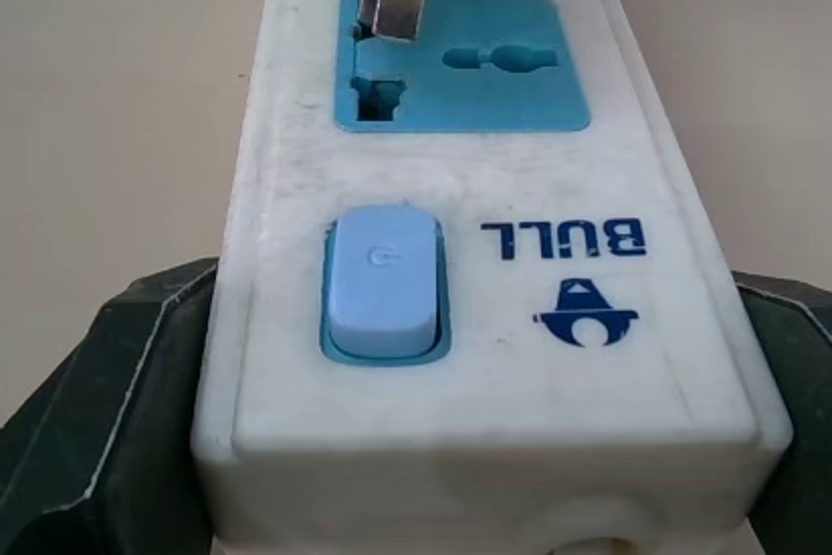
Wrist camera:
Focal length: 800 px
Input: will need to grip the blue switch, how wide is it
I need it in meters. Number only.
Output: 0.011
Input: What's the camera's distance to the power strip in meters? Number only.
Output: 0.077
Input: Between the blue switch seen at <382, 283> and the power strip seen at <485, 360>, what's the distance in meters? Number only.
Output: 0.013
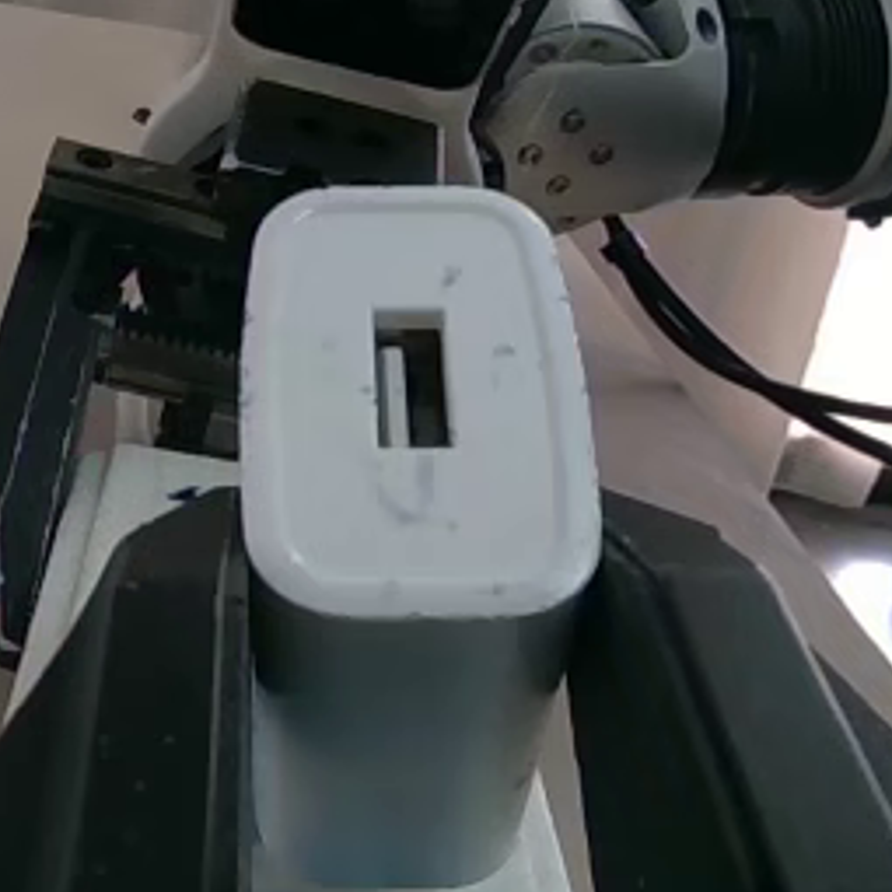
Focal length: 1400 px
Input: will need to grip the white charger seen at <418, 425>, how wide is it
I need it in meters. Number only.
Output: 0.022
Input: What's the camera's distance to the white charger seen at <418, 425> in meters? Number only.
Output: 0.096
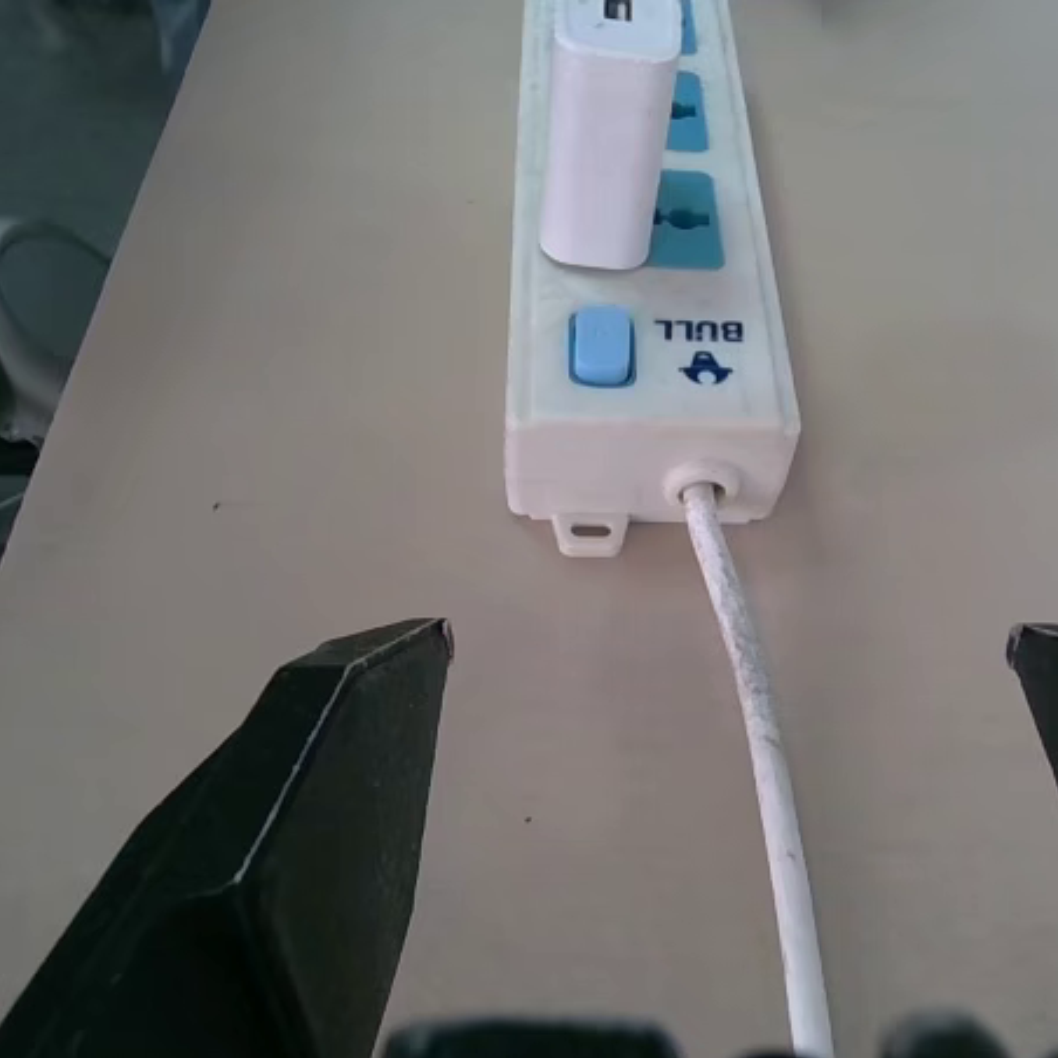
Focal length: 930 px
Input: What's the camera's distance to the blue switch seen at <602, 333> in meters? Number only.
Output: 0.188
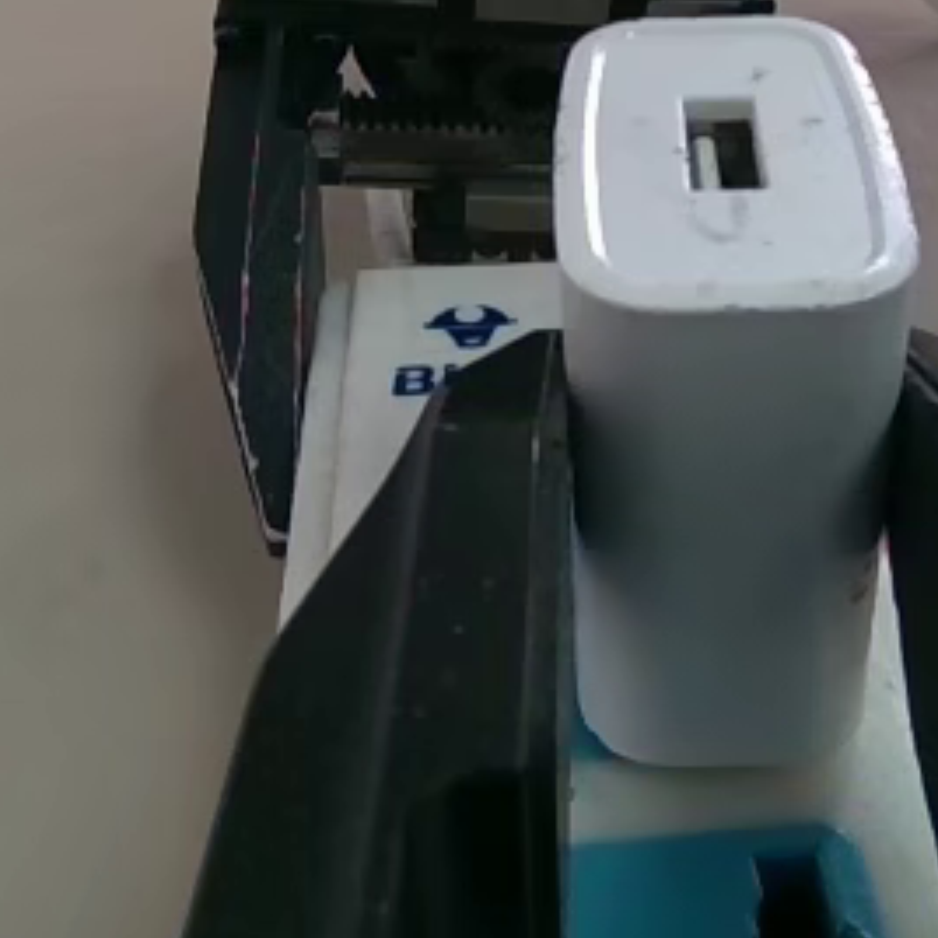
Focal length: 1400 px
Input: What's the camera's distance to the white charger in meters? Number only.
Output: 0.089
